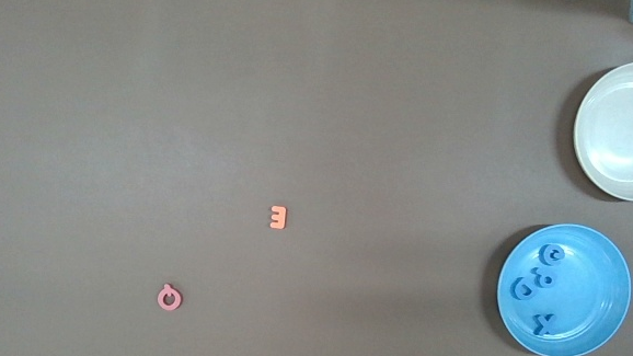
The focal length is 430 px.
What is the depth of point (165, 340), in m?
0.629
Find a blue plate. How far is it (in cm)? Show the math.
Position in the image: (600, 289)
Opposite edges: (515, 339), (612, 242)
Size in pixels = sqrt((612 - 515)^2 + (339 - 242)^2) = 137 px
Actual size: about 20.0 cm
Distance from the camera = focal length * actual size / size in pixels = 430 * 20.0 / 137 = 62.8 cm
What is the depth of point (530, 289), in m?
0.633
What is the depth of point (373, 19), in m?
0.612
